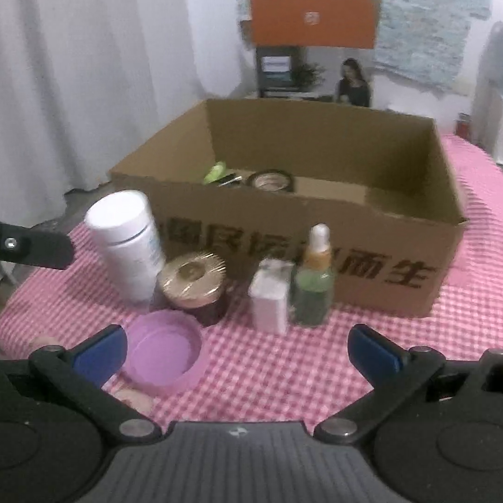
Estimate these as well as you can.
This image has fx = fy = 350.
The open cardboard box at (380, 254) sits 25.8 centimeters from the camera.
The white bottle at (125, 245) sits 26.2 centimeters from the camera.
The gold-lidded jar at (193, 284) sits 29.0 centimeters from the camera.
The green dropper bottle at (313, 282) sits 26.8 centimeters from the camera.
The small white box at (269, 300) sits 27.0 centimeters from the camera.
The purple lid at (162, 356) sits 27.5 centimeters from the camera.
